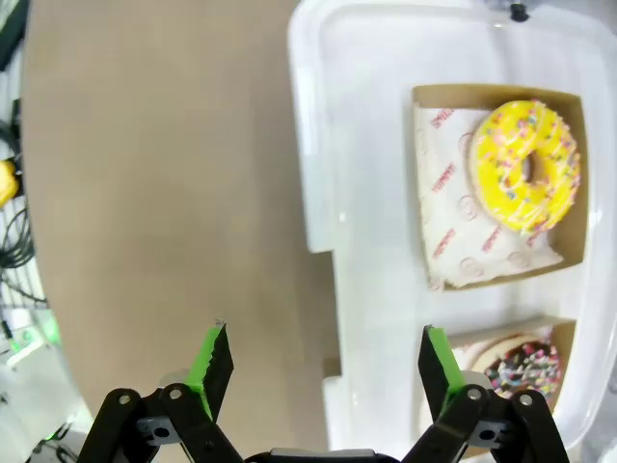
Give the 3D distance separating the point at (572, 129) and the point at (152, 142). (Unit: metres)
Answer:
approximately 0.314 meters
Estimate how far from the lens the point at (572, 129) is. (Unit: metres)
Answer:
approximately 0.201 meters
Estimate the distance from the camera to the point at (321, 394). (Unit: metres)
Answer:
approximately 0.275 meters
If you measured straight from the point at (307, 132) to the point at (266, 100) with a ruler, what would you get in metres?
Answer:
approximately 0.048 meters
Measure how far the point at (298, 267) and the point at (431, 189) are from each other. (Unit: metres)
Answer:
approximately 0.109 meters
